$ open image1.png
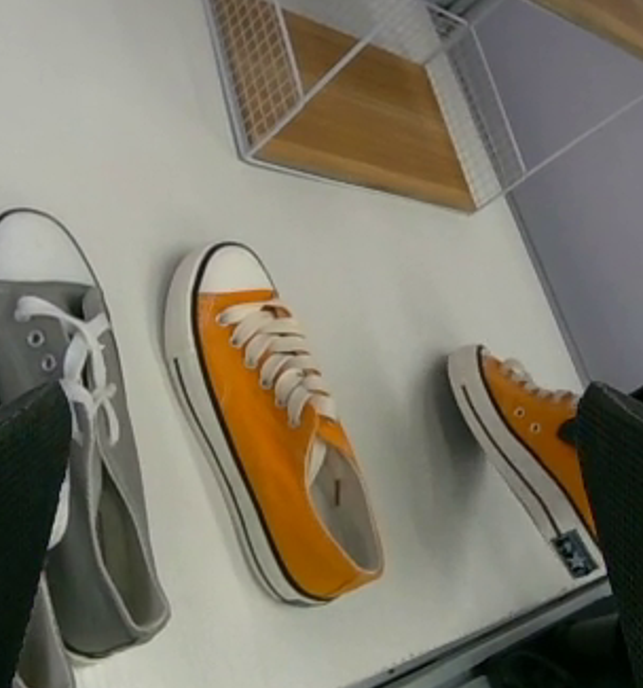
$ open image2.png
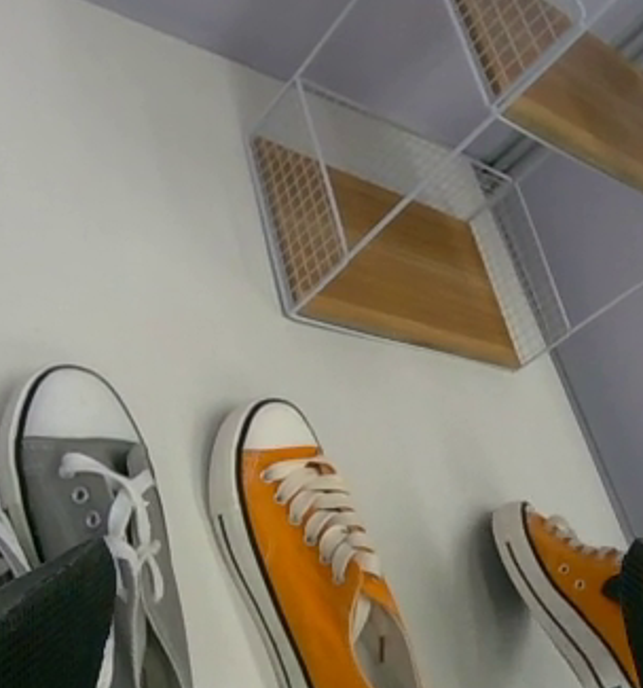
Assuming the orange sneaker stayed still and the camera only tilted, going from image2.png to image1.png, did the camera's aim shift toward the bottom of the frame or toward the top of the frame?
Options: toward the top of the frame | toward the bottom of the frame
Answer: toward the bottom of the frame
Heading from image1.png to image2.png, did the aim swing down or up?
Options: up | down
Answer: up
